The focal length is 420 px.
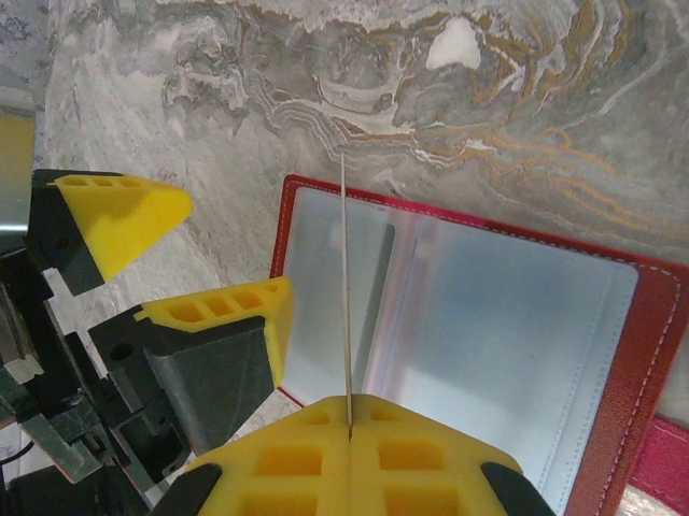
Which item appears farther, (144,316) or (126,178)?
(126,178)

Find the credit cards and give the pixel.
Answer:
(346, 290)

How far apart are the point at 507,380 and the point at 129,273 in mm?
306

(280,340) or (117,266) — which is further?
(117,266)

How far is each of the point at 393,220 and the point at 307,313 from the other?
65 mm

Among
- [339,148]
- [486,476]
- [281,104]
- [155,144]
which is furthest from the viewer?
[155,144]

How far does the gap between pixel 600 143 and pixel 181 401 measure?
0.146 m

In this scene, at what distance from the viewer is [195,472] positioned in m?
0.063

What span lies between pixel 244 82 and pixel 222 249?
95 millimetres

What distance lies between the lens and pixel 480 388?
0.145 m

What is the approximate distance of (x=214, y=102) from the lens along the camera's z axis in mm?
250

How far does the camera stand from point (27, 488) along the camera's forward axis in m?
0.335

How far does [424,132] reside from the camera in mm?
157

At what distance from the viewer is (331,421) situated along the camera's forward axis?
0.079 m

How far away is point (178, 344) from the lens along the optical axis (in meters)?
0.120

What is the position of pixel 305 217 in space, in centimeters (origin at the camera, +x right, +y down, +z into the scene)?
(-1.9, -1.9, 20.0)

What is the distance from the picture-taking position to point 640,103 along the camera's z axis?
11.3 cm

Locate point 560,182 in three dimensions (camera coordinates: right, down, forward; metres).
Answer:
(0.065, -0.023, 0.126)
